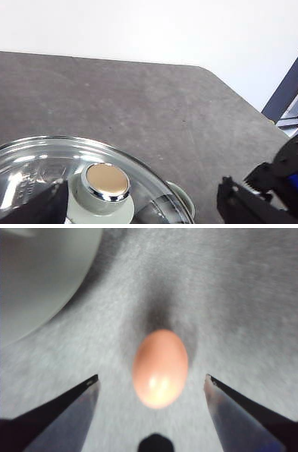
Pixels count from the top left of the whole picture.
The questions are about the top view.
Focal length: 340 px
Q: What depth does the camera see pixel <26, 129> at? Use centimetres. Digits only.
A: 60.1
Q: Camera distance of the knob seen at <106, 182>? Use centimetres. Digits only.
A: 29.3
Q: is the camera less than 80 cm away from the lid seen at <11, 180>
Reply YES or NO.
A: YES
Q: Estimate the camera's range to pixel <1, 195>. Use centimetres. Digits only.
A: 34.3
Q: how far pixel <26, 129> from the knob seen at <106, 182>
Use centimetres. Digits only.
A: 35.7
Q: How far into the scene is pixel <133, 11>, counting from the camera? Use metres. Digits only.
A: 0.931
